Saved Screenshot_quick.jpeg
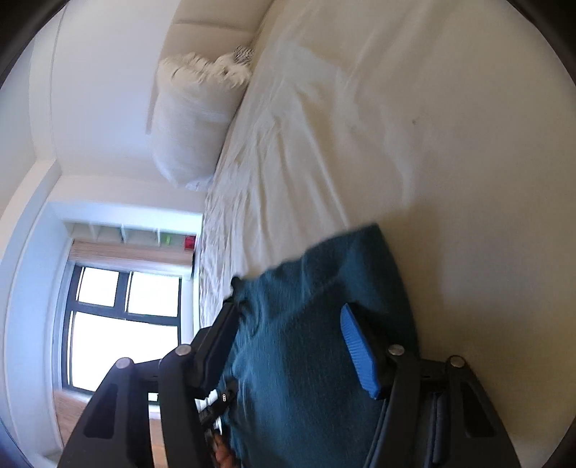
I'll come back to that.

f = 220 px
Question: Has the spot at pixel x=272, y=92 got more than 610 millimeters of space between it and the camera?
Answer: No

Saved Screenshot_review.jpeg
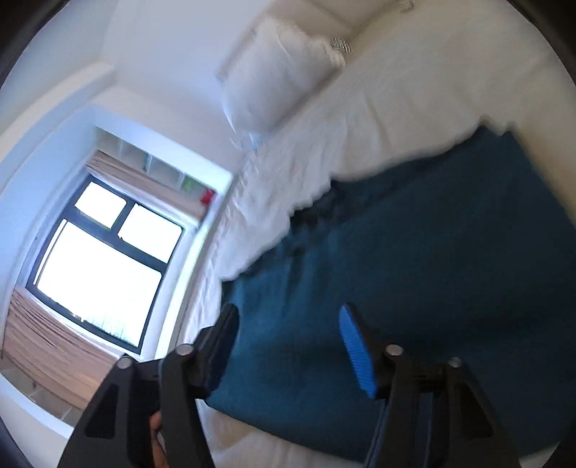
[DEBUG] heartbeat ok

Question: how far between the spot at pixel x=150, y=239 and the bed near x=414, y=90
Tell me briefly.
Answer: Around 2625 millimeters, point to point.

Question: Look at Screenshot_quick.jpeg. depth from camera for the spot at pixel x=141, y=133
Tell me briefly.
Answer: Looks like 1448 millimeters.

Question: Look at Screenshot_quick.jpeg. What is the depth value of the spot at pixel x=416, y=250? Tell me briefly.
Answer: 89 millimeters from the camera.

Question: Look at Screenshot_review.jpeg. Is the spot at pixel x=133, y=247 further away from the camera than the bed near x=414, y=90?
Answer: Yes

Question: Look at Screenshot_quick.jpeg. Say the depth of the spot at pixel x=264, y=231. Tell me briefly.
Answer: About 285 millimeters from the camera.

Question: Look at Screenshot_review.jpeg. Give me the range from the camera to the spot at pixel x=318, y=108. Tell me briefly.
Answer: Roughly 614 millimeters from the viewpoint.

